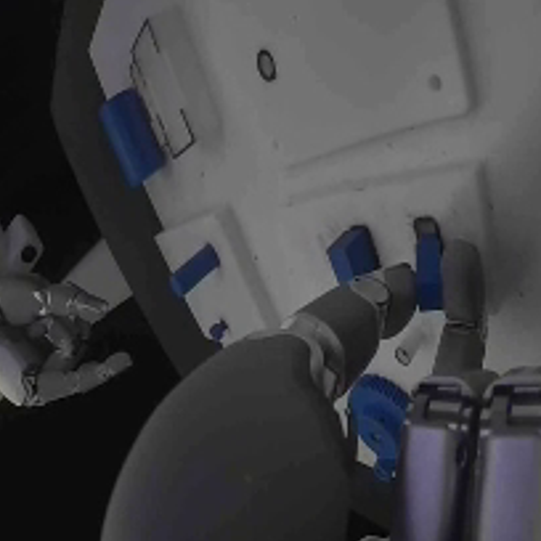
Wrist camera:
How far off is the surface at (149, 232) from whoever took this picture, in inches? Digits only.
17.7
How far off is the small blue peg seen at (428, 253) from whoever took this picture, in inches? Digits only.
5.0
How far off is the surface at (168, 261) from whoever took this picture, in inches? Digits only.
15.2
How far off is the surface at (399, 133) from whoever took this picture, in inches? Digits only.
5.3
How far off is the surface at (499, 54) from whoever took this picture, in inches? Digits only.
3.6
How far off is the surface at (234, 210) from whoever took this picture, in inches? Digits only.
10.3
